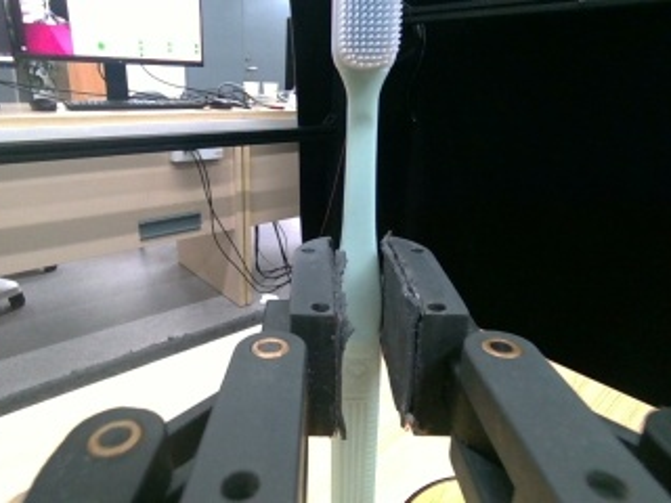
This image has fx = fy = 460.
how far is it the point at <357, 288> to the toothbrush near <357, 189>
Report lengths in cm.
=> Around 2.3 centimetres.
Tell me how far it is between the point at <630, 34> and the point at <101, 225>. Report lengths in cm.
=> approx 142.9 centimetres
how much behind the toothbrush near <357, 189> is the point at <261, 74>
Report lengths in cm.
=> The point at <261, 74> is 291.5 centimetres farther back.
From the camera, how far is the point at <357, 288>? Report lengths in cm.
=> 10.5 centimetres.
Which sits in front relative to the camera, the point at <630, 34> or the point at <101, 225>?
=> Going with the point at <630, 34>.
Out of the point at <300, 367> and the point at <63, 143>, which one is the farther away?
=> the point at <63, 143>
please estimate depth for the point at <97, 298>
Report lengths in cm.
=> About 191.3 centimetres from the camera.
